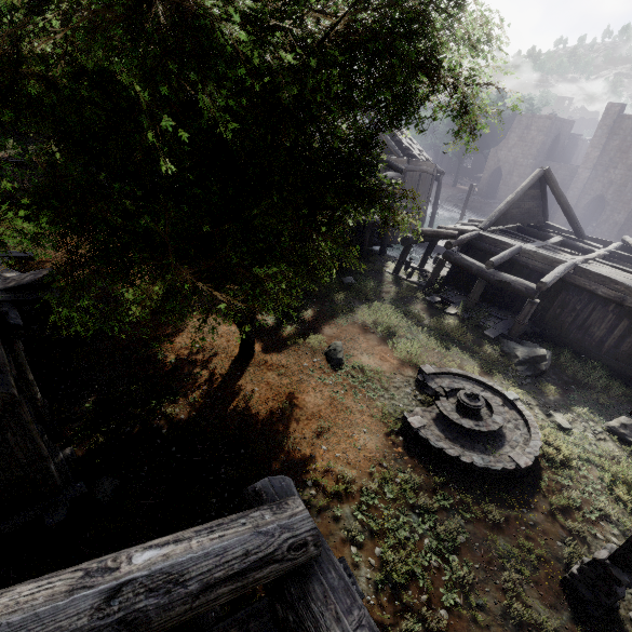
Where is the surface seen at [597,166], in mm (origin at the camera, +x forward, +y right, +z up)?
(36625, 29562, 15575)

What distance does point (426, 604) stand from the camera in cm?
625

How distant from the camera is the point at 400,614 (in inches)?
240

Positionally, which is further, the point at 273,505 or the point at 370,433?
the point at 370,433

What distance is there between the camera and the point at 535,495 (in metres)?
8.71

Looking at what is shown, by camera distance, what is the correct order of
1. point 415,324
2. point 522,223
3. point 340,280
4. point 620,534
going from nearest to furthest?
point 620,534 → point 415,324 → point 340,280 → point 522,223

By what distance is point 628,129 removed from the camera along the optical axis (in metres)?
34.2

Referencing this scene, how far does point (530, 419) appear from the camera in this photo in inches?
406

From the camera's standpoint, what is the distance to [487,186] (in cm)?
4632

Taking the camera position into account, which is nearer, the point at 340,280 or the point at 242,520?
the point at 242,520

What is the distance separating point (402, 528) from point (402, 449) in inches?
85.6

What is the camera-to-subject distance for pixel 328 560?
7.85 ft

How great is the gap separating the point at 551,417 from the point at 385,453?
640 centimetres

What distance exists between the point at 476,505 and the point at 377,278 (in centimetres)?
1250

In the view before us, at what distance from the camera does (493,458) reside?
904 cm

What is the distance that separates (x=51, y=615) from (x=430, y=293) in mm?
17828

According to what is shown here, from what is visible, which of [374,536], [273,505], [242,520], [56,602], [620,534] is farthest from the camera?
[620,534]

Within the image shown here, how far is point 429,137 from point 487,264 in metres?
50.1

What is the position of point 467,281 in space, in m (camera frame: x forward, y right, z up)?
(18.48, 8.06, 1.81)

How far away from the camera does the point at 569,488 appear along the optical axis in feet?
29.7

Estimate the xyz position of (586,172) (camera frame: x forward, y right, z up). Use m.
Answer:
(37.24, 28.80, 15.27)

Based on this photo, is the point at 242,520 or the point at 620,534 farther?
the point at 620,534

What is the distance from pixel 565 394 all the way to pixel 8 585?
1604 centimetres
